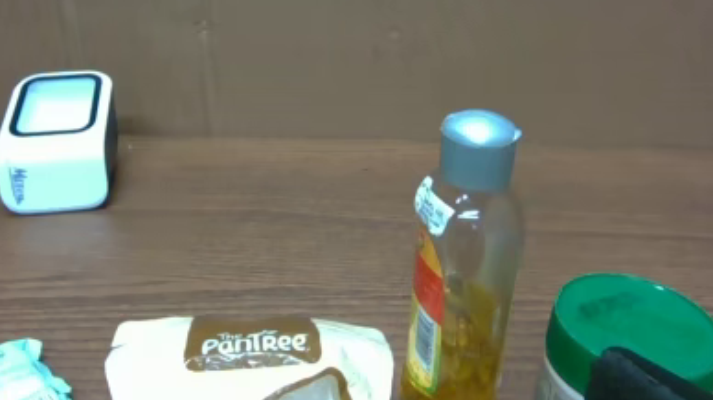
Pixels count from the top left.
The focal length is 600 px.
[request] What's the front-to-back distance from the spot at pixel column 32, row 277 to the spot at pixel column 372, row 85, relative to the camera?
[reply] 19.1 cm
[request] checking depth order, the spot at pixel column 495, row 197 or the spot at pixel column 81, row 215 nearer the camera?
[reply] The spot at pixel column 495, row 197
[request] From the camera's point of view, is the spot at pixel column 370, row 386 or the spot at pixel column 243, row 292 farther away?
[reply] The spot at pixel column 243, row 292
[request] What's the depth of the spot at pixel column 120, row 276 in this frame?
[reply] 41.8 cm
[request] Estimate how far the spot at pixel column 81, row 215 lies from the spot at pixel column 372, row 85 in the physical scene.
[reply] 30.3 cm
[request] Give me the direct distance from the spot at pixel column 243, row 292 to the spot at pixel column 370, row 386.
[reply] 13.6 cm
